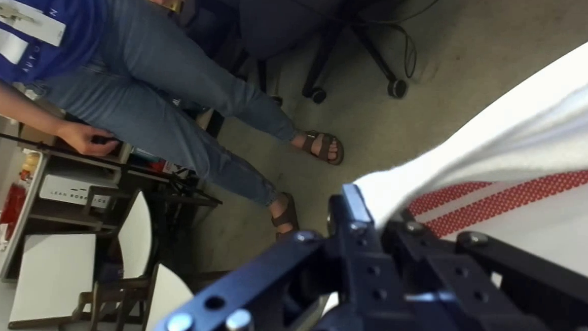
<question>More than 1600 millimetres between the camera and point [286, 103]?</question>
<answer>Yep</answer>
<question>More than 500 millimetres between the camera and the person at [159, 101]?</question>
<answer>Yep</answer>
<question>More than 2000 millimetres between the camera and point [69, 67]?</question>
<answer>Nope</answer>
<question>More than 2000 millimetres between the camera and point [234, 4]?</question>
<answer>Nope</answer>
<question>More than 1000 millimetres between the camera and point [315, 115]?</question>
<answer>Yep</answer>
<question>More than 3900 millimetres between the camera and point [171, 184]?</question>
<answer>Nope</answer>
